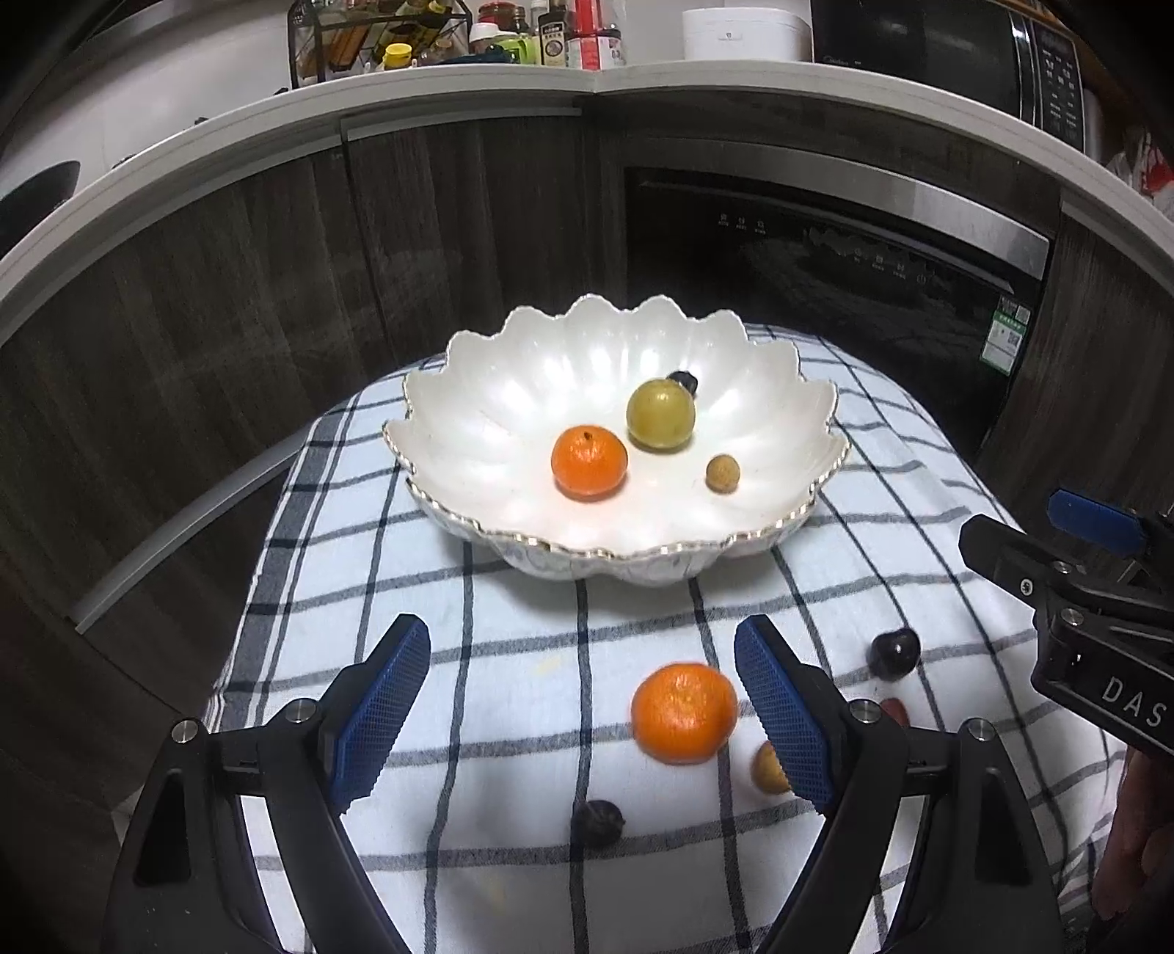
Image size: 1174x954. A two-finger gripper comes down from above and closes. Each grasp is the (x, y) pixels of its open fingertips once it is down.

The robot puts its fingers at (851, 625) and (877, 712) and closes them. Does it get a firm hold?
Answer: No

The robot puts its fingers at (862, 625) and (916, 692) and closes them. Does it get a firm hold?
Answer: Yes

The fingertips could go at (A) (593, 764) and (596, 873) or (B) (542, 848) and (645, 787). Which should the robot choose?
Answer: B

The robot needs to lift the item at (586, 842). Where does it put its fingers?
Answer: [[552, 810], [651, 834]]

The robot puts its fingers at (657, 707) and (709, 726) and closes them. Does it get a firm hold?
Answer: No

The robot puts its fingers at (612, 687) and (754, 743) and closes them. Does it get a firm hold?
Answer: Yes

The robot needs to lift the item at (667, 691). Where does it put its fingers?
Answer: [[613, 690], [750, 747]]

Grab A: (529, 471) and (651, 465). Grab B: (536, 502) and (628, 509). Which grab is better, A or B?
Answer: A

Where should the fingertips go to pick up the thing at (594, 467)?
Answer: [[538, 474], [643, 478]]

